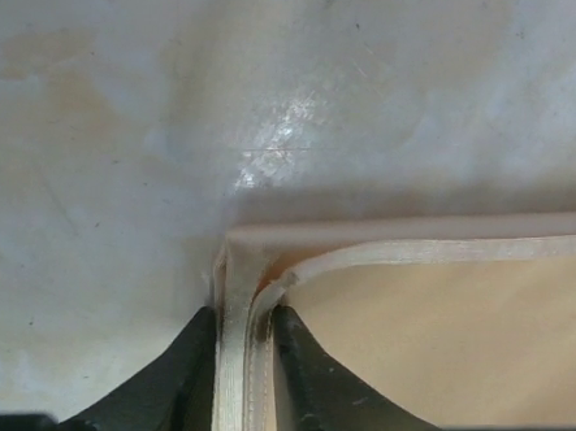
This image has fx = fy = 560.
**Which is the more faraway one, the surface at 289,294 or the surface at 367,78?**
The surface at 289,294

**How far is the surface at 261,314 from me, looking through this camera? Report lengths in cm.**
15.1 centimeters

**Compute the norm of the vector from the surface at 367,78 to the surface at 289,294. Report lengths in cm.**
5.9 centimeters

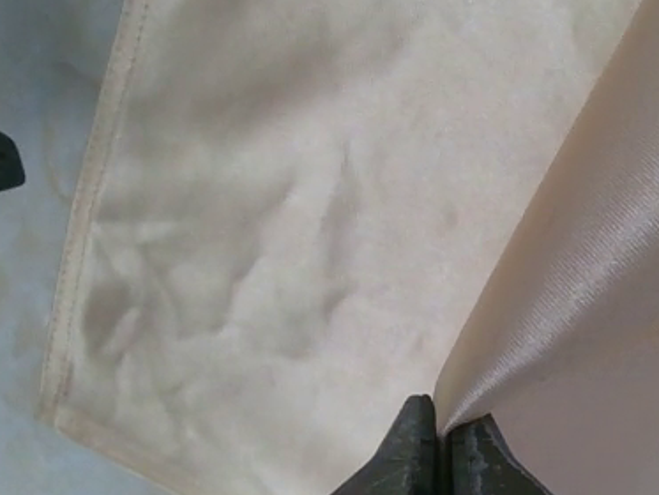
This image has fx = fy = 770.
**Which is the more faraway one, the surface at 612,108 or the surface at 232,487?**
The surface at 232,487

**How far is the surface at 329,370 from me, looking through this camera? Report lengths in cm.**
23.0 centimeters

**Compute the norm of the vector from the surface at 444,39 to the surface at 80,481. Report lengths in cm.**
19.5 centimeters

